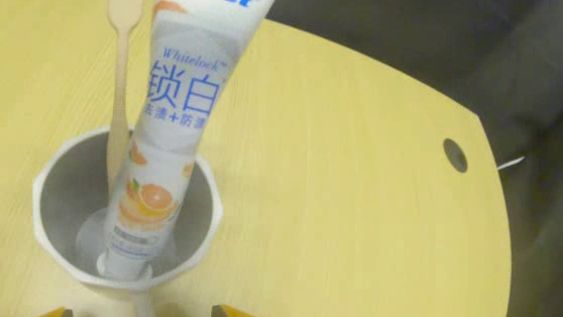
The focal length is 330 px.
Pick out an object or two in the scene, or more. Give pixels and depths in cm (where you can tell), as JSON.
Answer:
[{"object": "pale toothbrush", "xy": [119, 77]}, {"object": "toothpaste tube", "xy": [186, 97], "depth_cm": 9.6}, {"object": "wooden desktop", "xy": [347, 228], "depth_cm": 27.1}, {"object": "white cup", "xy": [65, 193], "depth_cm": 13.0}]

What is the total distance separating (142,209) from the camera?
0.354 feet

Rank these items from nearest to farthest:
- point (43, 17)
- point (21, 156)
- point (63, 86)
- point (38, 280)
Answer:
point (38, 280) → point (21, 156) → point (63, 86) → point (43, 17)

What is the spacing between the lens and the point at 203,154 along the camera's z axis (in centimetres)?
25.0

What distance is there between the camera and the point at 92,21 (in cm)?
29.3

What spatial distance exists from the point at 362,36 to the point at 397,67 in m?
0.088

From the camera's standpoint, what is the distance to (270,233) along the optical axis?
0.778 ft

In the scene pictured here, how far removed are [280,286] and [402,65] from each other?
467mm

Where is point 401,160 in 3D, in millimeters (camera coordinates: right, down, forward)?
(139, 0, 353)

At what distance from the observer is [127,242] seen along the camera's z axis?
0.114m

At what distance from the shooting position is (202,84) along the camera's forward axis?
0.314 ft

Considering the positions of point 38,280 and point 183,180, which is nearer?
point 183,180

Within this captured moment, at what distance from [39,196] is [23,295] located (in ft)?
0.355

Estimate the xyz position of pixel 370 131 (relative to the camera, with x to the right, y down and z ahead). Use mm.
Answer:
(104, -34, 358)

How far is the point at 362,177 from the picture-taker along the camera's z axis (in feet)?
1.022

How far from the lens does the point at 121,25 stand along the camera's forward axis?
0.110m

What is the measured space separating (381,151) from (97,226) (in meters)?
0.289

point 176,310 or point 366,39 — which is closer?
point 176,310
